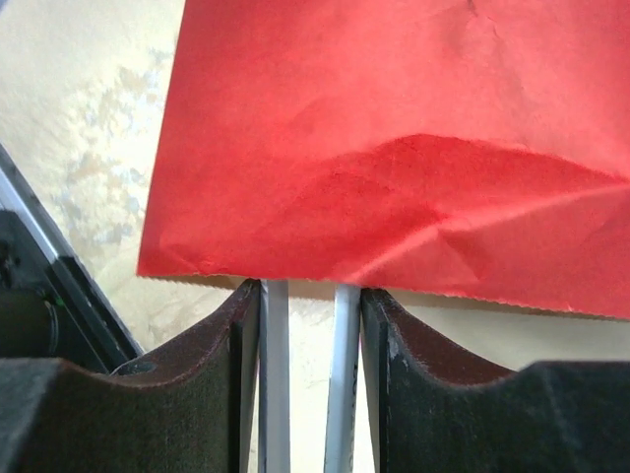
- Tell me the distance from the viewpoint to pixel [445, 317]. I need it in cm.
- Roughly 22.4 cm from the viewpoint.
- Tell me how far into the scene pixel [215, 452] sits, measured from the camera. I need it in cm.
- Roughly 7.4 cm from the viewpoint.
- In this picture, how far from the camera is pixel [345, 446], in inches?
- That's 4.7 in.
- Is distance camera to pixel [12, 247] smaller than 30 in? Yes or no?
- Yes.
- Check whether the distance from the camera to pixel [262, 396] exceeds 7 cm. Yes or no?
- Yes.
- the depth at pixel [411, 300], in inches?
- Close to 9.1 in.
